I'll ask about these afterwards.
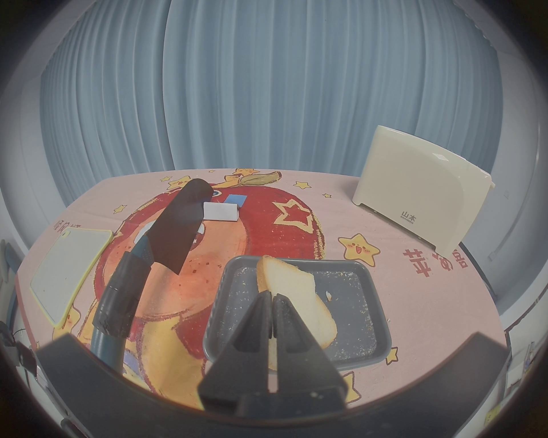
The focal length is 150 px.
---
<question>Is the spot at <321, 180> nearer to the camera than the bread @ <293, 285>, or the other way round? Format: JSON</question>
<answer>{"result": "bread @ <293, 285>"}</answer>
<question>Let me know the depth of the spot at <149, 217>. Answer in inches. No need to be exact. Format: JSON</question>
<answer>{"result_in": 9}</answer>
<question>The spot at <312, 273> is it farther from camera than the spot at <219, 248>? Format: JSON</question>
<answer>{"result": false}</answer>
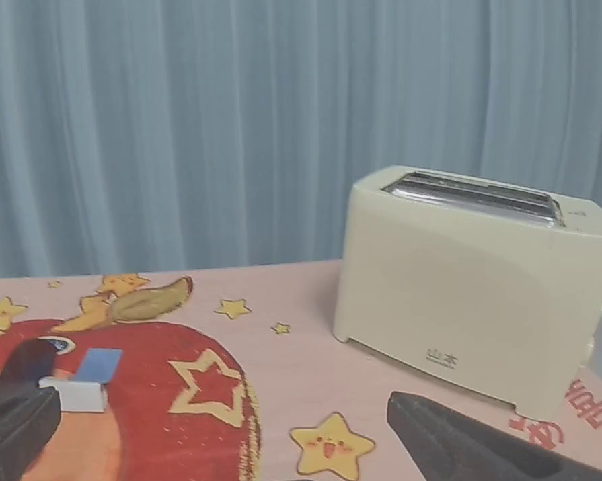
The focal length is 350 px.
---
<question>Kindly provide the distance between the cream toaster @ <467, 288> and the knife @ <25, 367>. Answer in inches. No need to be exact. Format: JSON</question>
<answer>{"result_in": 14}</answer>
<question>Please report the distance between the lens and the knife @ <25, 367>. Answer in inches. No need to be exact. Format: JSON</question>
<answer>{"result_in": 8}</answer>
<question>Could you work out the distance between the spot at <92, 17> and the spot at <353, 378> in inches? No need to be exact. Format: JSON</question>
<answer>{"result_in": 37}</answer>
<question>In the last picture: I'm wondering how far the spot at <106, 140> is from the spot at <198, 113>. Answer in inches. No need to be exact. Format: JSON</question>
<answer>{"result_in": 10}</answer>
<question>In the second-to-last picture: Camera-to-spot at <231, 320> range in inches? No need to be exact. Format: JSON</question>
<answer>{"result_in": 4}</answer>
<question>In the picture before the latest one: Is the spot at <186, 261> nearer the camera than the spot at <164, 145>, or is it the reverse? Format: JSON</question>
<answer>{"result": "spot at <186, 261>"}</answer>
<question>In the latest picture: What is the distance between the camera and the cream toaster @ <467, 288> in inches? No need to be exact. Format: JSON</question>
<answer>{"result_in": 10}</answer>
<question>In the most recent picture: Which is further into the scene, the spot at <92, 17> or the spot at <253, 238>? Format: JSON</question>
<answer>{"result": "spot at <253, 238>"}</answer>
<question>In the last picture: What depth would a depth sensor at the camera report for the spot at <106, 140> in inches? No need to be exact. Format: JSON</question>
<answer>{"result_in": 31}</answer>
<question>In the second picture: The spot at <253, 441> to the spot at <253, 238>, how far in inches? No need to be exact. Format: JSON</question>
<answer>{"result_in": 31}</answer>
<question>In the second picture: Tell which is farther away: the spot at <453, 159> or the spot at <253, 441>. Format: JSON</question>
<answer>{"result": "spot at <453, 159>"}</answer>
